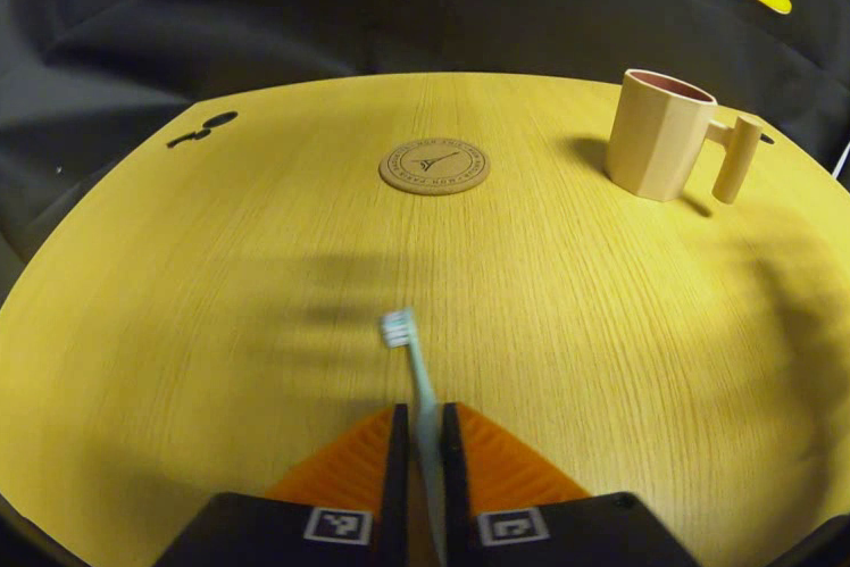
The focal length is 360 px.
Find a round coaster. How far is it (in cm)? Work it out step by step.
Position in the image: (431, 165)
Endpoints: (379, 170), (487, 162)
Span in pixels = sqrt((487 - 379)**2 + (170 - 162)**2) = 108 px
Physical span ~ 8.7 cm
Depth = focal length * physical span / span in pixels = 360 * 8.7 / 108 = 29.0 cm
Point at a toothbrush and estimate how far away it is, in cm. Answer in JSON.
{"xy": [400, 330], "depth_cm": 17.4}
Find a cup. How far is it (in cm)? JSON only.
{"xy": [668, 111], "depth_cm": 18.9}
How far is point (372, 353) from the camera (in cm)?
16.8
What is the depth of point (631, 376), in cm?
15.0
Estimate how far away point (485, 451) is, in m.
0.101
